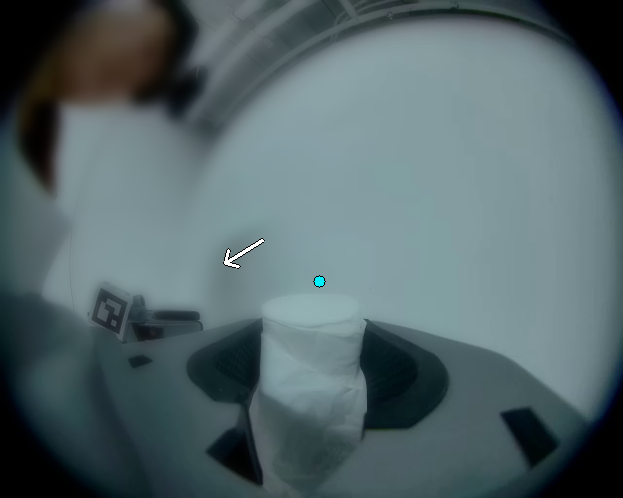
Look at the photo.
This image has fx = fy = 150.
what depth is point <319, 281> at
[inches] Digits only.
7.5
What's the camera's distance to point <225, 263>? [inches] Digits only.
14.0
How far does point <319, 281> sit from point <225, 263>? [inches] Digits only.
11.5
